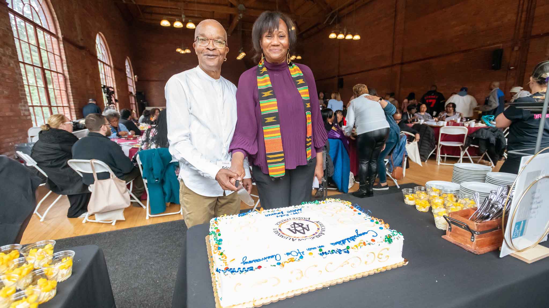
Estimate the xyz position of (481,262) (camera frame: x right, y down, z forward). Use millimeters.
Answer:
(645, 338, 786)

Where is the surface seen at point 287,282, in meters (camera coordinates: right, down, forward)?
(0.03, 0.35, 0.68)

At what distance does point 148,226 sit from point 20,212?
172cm

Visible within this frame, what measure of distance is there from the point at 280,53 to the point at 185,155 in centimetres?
60

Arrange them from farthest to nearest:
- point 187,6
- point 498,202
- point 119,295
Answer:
1. point 187,6
2. point 119,295
3. point 498,202

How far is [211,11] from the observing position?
40.7 ft

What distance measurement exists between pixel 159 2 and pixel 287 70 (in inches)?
478

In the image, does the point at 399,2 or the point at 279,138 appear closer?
the point at 279,138

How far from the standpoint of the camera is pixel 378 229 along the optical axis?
836 mm

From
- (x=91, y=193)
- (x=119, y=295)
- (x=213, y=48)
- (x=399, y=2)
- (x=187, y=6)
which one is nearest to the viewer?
(x=213, y=48)

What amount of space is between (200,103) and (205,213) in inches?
21.8

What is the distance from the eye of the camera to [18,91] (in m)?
4.54

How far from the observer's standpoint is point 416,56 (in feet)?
28.5

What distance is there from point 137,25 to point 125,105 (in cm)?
509

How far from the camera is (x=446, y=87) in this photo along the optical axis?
7.91m

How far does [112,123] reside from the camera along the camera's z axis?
458 cm

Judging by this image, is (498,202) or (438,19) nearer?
(498,202)

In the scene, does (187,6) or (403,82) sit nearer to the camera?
(403,82)

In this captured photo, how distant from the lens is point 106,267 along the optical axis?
102cm

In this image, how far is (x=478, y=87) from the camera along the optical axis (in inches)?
277

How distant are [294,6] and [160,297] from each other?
1367 centimetres

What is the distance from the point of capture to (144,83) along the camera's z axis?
47.1 feet

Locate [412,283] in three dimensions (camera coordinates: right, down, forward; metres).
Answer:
(0.38, 0.36, 0.69)
